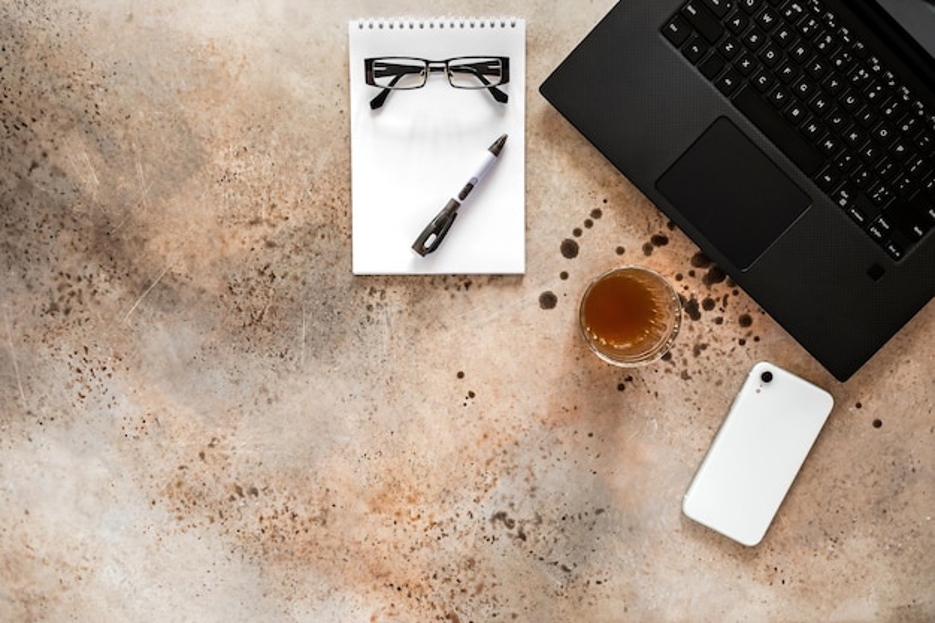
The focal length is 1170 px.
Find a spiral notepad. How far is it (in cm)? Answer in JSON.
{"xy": [438, 150], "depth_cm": 98.4}
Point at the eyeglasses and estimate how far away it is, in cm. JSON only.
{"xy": [421, 69], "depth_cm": 97.1}
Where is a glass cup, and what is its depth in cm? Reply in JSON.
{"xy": [629, 315], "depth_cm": 99.5}
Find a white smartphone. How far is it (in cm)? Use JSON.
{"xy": [758, 453], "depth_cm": 100.2}
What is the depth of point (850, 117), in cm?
92.6
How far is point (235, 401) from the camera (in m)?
1.017
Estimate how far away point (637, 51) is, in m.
0.940
